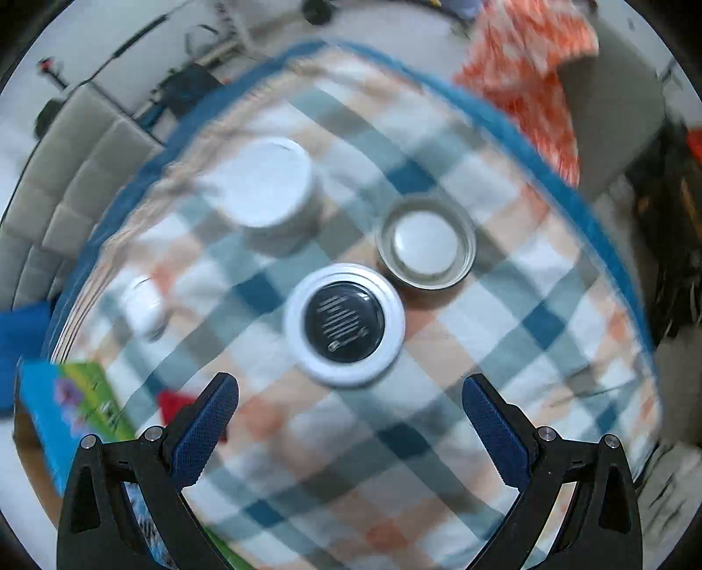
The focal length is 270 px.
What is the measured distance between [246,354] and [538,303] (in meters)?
0.210

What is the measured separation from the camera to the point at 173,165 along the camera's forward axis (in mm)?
196

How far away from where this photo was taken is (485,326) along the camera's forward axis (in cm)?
16.2

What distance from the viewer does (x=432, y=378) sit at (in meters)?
0.165

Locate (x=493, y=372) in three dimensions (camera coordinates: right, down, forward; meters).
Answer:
(0.098, 0.050, 0.157)

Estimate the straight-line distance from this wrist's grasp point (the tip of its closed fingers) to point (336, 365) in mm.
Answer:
27

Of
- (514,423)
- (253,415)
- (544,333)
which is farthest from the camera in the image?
(253,415)

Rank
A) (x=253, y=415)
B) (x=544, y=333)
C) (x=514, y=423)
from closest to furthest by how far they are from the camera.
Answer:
(x=514, y=423)
(x=544, y=333)
(x=253, y=415)

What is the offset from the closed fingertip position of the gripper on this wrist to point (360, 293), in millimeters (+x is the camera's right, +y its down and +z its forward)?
(7, -39, 29)

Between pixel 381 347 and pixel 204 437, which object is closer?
pixel 204 437

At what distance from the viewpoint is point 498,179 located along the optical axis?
161 mm

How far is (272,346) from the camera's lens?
180 mm

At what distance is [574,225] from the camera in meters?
0.154

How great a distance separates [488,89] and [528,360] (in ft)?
0.787

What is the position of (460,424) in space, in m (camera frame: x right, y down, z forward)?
(0.076, 0.086, 0.158)

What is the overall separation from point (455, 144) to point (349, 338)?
0.157 m

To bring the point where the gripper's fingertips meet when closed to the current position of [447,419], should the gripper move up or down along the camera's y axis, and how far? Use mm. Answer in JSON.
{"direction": "down", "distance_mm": 45}

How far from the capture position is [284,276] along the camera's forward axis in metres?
0.184

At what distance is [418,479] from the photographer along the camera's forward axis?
0.158m

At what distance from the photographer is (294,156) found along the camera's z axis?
0.156 metres

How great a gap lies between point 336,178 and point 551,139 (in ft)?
0.679

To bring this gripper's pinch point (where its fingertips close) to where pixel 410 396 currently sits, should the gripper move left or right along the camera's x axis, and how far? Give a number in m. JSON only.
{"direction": "right", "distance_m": 0.040}

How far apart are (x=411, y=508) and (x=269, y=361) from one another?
15.7 centimetres

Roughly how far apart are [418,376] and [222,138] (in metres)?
0.248

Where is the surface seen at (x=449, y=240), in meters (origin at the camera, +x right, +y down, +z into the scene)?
(0.066, -0.037, 0.163)

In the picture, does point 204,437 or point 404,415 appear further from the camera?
point 404,415

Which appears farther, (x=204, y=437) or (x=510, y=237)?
(x=510, y=237)
